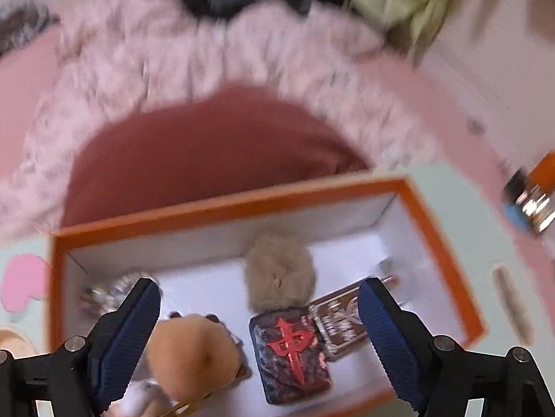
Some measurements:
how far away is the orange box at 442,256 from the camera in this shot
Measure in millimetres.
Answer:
154 mm from the camera.
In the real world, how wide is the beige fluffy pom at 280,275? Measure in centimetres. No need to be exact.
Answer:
My estimate is 4 cm.
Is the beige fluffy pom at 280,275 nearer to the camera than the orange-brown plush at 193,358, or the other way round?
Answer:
That's the orange-brown plush.
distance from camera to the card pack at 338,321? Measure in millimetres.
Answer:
165 mm.
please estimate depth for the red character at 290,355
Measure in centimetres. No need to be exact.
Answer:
Roughly 15 cm from the viewpoint.
